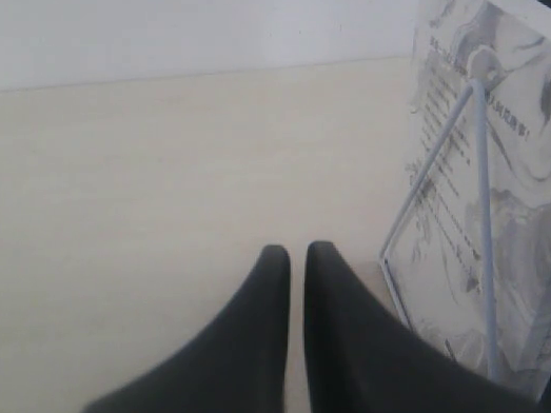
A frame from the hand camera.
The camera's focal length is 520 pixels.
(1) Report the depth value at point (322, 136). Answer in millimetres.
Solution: Approximately 532 mm.
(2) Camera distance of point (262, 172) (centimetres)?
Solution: Approximately 48 cm.
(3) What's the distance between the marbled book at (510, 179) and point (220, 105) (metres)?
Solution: Approximately 0.44 m.
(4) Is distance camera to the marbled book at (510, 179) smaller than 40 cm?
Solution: Yes.
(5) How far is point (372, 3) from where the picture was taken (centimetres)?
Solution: Approximately 63 cm.
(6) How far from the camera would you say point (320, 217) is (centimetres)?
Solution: Approximately 43 cm.
